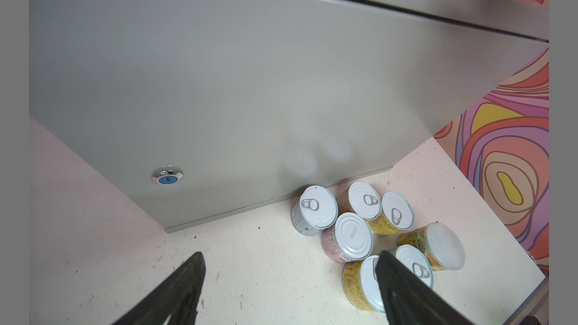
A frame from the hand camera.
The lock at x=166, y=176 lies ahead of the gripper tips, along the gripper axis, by 0.093 m.
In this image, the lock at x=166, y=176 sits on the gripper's left.
